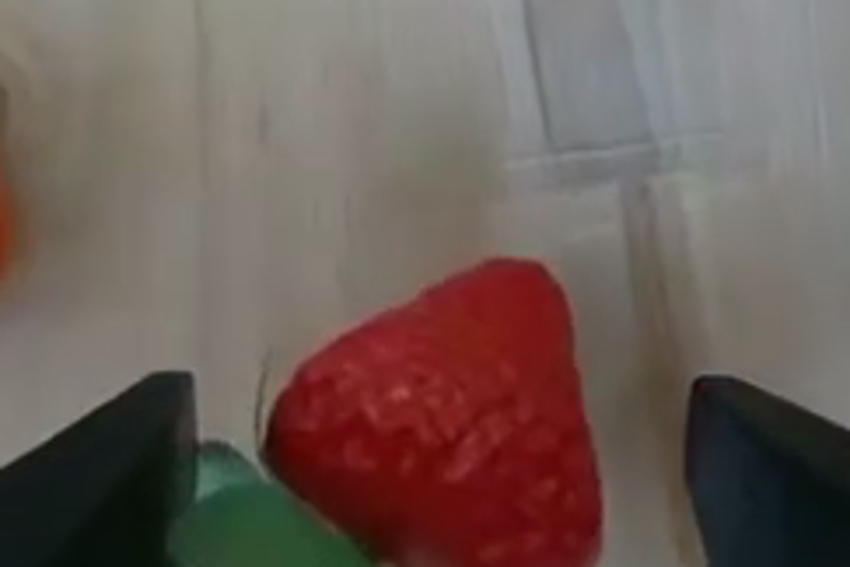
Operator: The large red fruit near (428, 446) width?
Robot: 1.1in
